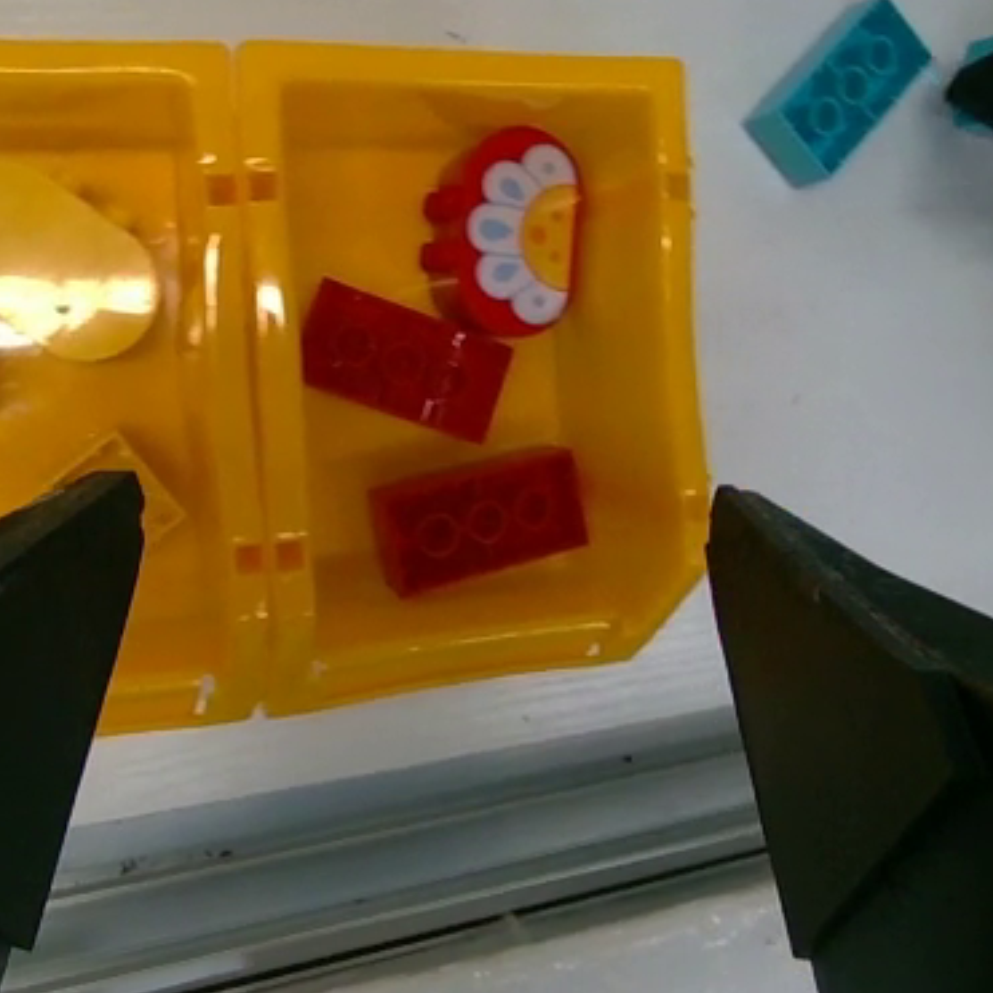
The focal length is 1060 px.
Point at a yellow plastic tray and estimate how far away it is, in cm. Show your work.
Position in the image: (349, 129)
Edge pixels: (460, 55), (491, 675)
Size in pixels = √((491 − 460)² + (675 − 55)²) = 621 px
Physical size ≈ 17.6 cm
Distance = focal length × physical size / size in pixels = 1060 × 17.6 / 621 = 30.0 cm
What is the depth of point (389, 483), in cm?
33.0
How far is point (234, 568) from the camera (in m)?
0.250
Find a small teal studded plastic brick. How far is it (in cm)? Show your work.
Position in the image: (868, 57)
Edge pixels: (773, 163), (905, 23)
Size in pixels = √((905 − 773)² + (163 − 23)²) = 192 px
Physical size ≈ 6.9 cm
Distance = focal length × physical size / size in pixels = 1060 × 6.9 / 192 = 38.1 cm
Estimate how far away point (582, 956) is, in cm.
36.4
